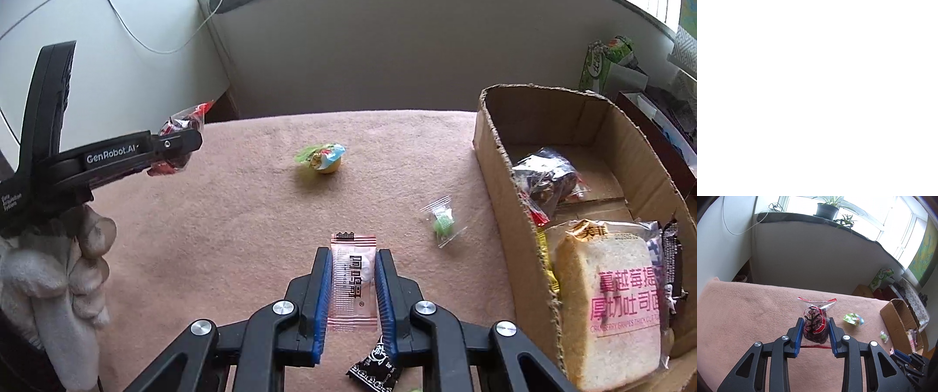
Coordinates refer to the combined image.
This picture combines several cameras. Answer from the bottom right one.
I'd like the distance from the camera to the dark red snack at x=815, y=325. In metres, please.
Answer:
approx. 0.093 metres
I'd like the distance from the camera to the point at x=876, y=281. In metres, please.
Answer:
approx. 0.781 metres
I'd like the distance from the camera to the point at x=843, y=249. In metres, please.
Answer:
approx. 0.569 metres
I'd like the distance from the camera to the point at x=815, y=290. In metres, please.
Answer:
approx. 0.849 metres
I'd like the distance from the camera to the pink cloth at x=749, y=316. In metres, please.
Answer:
approx. 0.150 metres
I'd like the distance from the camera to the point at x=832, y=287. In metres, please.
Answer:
approx. 0.848 metres
